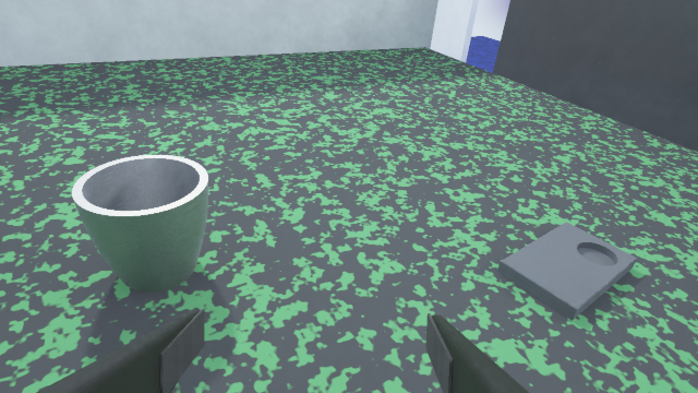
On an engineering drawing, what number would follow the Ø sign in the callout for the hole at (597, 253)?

24 mm

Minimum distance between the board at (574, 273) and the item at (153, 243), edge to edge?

168 mm

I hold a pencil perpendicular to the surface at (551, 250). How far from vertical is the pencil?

0°

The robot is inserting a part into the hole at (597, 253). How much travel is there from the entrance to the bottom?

5 mm

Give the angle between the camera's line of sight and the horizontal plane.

31°

